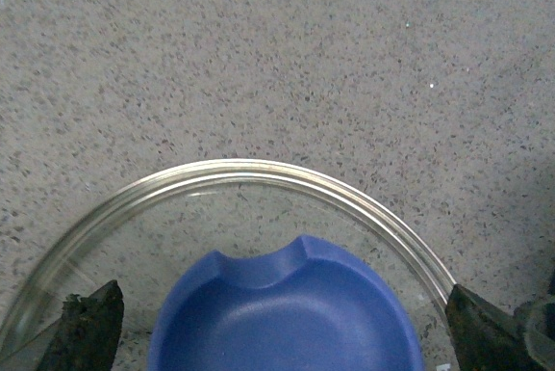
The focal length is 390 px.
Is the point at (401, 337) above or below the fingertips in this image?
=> Below.
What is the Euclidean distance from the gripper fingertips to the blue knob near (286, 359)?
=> Approximately 1.8 centimetres.
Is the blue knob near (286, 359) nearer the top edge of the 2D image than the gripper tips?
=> No.
